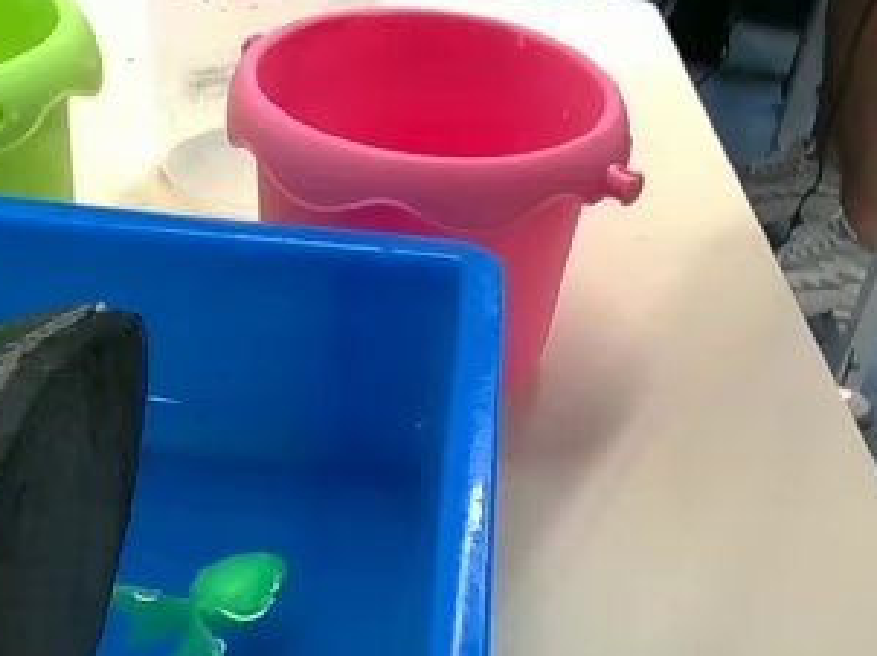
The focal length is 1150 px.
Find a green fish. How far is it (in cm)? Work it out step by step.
Location: (230, 593)
Edge pixels: (134, 644), (269, 608)
Apparent span = √((269 - 134)² + (644 - 608)²) = 140 px
Real span ≈ 3.2 cm
Depth = focal length · real span / apparent span = 1150 · 3.2 / 140 = 26.3 cm
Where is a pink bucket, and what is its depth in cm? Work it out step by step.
Location: (425, 123)
Edge pixels: (275, 33), (570, 238)
Apparent span = √((570 - 275)² + (238 - 33)²) = 359 px
Real span ≈ 11.4 cm
Depth = focal length · real span / apparent span = 1150 · 11.4 / 359 = 36.5 cm
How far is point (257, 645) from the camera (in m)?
0.27
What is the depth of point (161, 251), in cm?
28.6
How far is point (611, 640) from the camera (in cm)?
30.5
